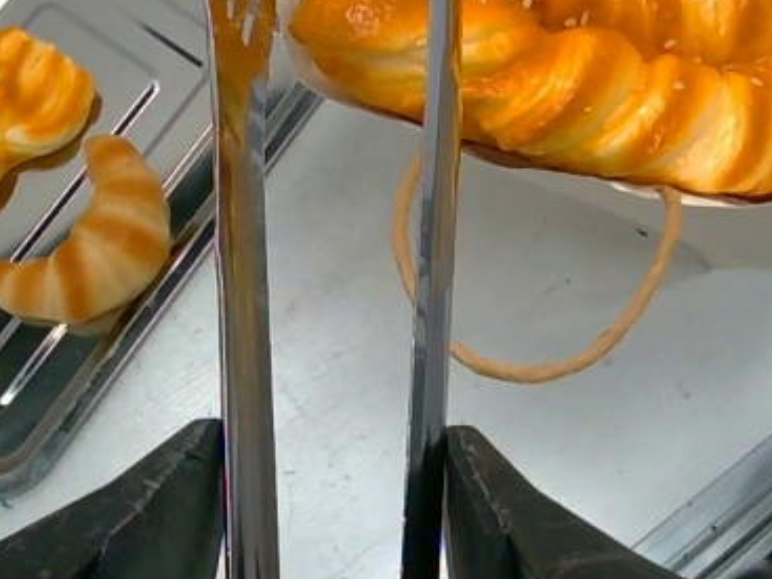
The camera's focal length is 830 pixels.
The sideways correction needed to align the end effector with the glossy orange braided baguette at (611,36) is 0.078 m right.
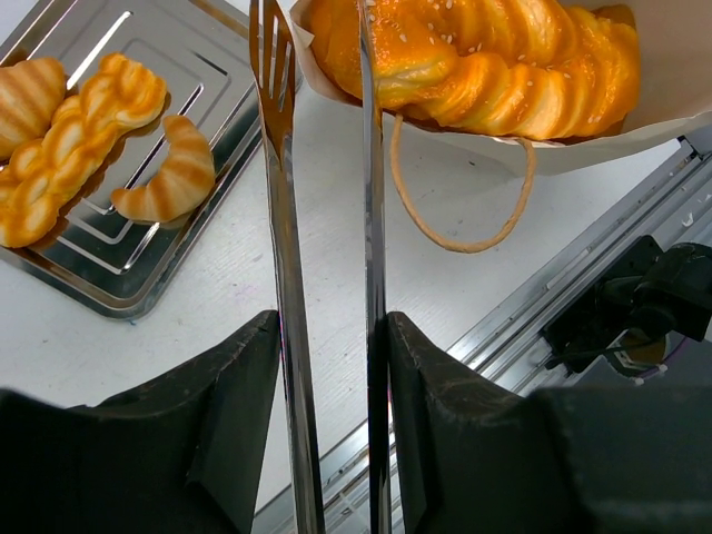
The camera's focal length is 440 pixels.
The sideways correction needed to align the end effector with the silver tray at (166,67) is 0.192 m left.
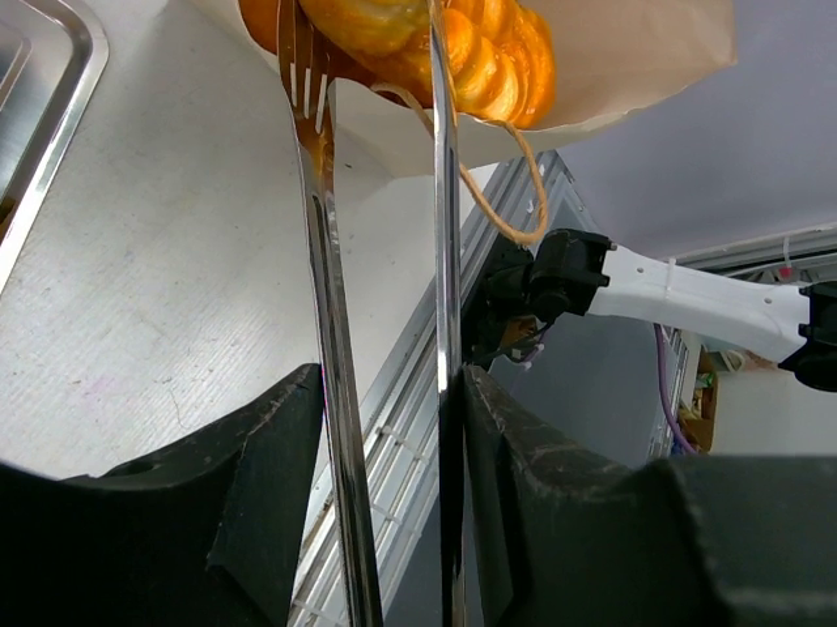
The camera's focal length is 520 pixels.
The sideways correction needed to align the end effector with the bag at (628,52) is 0.162 m right.
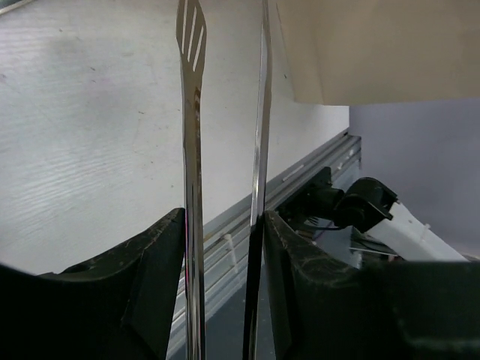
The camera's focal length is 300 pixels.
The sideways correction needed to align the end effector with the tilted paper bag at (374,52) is 0.164 m right.
